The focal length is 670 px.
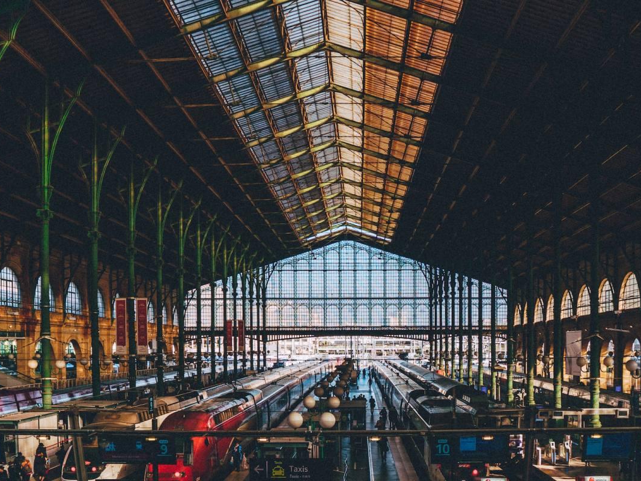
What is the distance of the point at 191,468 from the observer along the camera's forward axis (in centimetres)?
2128

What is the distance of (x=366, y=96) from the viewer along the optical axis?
3365cm

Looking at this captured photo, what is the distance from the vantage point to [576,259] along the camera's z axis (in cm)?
5379

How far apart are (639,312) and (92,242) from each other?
34.1m

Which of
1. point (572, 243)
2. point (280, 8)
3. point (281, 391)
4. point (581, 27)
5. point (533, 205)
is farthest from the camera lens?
point (572, 243)

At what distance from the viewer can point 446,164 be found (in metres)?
40.5

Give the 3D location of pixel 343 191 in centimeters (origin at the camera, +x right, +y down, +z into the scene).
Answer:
(210, -440, 6027)

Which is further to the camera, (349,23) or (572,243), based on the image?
(572,243)

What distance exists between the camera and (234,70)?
29.0 m

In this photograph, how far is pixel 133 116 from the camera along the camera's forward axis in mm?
29596

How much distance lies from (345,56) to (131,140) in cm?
1100

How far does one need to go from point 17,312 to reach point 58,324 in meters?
6.83

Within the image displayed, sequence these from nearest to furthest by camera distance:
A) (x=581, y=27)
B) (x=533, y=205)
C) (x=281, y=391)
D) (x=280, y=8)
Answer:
(x=581, y=27) < (x=280, y=8) < (x=533, y=205) < (x=281, y=391)

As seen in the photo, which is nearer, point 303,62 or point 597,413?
point 597,413

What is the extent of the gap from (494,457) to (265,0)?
677 inches

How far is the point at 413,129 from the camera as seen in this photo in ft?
125

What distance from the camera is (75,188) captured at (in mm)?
41280

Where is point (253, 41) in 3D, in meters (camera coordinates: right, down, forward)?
(-2.78, -8.27, 27.98)

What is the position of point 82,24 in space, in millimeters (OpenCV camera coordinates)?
(-7747, -7034, 21906)

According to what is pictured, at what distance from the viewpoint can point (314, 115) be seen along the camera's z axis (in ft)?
130

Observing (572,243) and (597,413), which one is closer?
(597,413)

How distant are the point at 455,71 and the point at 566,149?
20.8 ft

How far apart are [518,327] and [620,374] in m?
29.7
